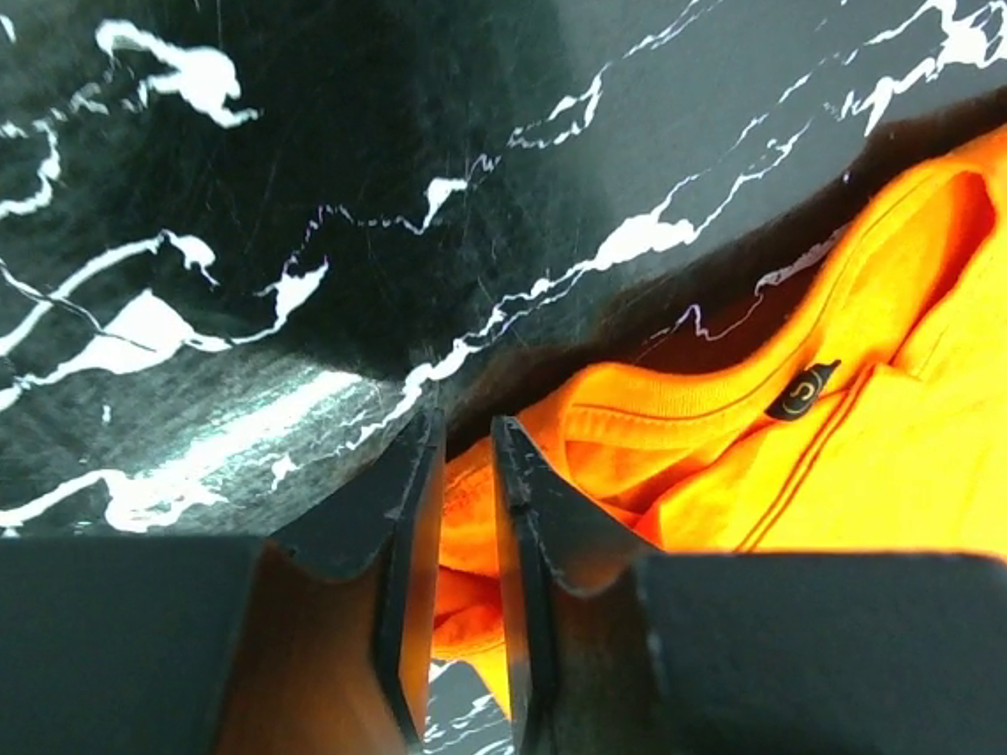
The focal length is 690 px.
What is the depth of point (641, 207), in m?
0.16
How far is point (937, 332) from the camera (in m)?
0.22
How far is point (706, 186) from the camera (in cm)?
16.1
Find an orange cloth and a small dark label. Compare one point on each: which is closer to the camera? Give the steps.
Orange cloth: at (910, 454), depth ≈ 27.0 cm
Small dark label: at (805, 390), depth ≈ 19.2 cm
Comparison: 19.2 < 27.0
Closer: small dark label
